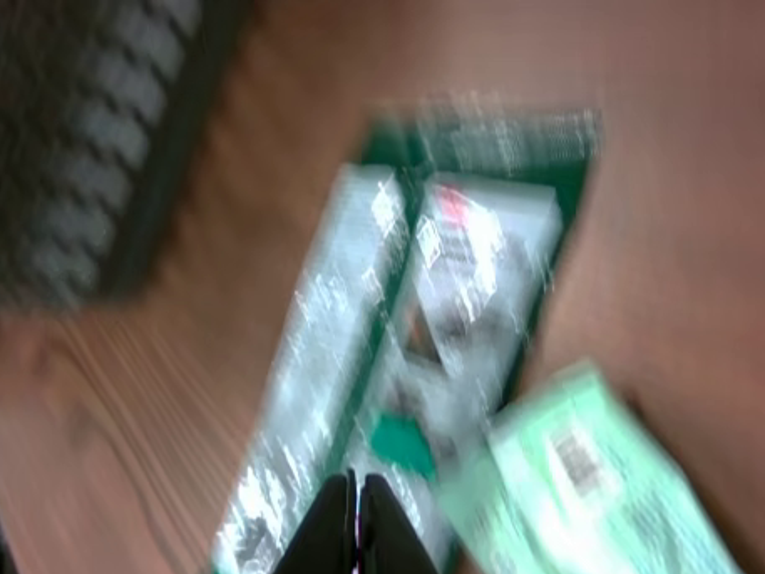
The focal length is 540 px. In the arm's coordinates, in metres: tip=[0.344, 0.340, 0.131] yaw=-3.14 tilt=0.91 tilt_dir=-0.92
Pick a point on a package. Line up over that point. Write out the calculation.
Package: pixel (575, 516)
Spot straight below the gripper: (578, 469)
Offset right in the picture ≈ -0.002 m
Offset up in the picture ≈ -0.016 m
Picture right, in the arm's axes = (cos(yaw), sin(yaw)) = (cos(-3.14), sin(-3.14)) = (-1.000, -0.002)
Picture up, in the arm's axes = (-sin(yaw), cos(yaw)) = (0.002, -1.000)
Move = offset right × picture right + offset up × picture up = -0.002 × (-1.000, -0.002) + (-0.016) × (0.002, -1.000) = (0.002, 0.016) m
Goal = tip + move = (0.344, 0.340) + (0.002, 0.016) = (0.346, 0.356) m
Length of the move = √(0.002² + 0.016²) = 0.016 m
Lined up before moving (within 0.02 m)? 0.016 < 0.02, so yes
